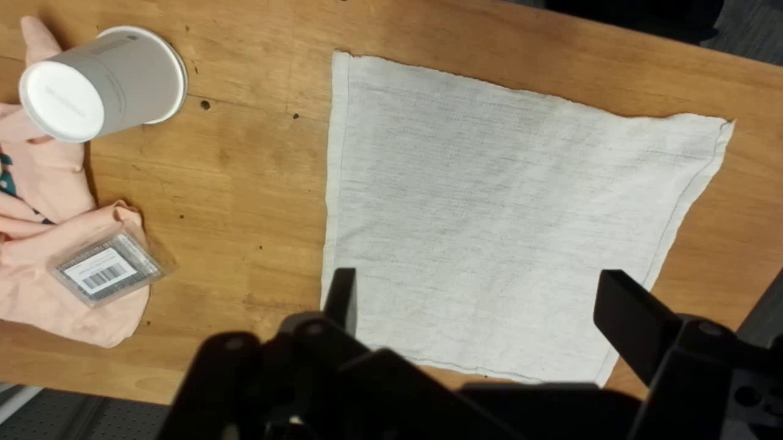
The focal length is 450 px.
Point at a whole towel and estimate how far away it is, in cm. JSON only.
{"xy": [489, 201], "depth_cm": 50.4}
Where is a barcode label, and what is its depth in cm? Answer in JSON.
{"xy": [104, 269], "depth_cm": 53.4}
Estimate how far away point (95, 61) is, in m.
0.35
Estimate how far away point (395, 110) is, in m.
0.46
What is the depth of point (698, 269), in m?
0.55
